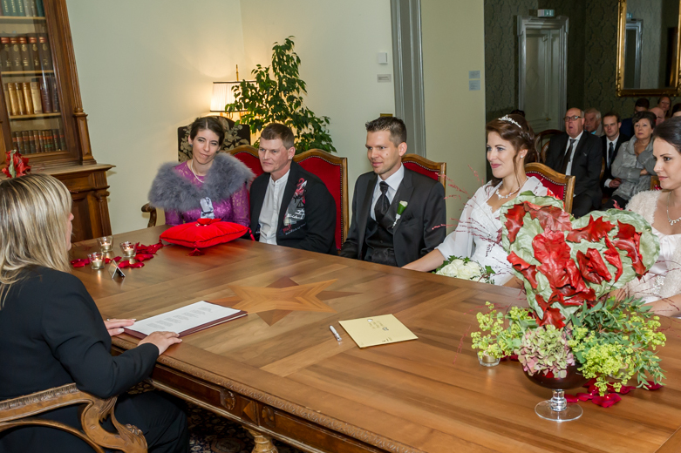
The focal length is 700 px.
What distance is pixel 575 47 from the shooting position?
9.82m

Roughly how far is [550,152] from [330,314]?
4420 mm

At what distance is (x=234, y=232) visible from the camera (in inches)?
132

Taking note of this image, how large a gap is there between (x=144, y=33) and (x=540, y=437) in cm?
522

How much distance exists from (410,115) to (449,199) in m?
0.73

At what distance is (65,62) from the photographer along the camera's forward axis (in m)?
5.14

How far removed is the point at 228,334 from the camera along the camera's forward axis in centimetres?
209

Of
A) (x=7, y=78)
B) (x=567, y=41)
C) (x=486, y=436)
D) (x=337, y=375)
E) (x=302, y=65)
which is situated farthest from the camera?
(x=567, y=41)

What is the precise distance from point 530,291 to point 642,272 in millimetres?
226

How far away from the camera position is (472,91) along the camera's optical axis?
5.69 metres

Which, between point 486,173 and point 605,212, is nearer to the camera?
point 605,212

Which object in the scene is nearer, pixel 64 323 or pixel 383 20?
pixel 64 323

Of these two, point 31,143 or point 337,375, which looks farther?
point 31,143

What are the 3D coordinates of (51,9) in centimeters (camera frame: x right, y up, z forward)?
(-195, 147, 505)

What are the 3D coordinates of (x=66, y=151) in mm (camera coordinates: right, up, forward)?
(-1930, 529, 5216)

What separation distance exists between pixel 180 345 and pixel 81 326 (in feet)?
0.98

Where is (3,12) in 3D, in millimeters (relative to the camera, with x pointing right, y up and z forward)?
(-2206, 1404, 4924)

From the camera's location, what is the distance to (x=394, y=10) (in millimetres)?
5147

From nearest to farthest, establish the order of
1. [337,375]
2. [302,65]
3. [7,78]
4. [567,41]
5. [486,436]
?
[486,436], [337,375], [7,78], [302,65], [567,41]

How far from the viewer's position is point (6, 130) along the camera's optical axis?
494cm

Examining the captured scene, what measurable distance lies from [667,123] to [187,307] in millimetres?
1798

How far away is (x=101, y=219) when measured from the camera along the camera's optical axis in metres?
5.23

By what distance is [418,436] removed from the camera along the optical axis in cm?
138
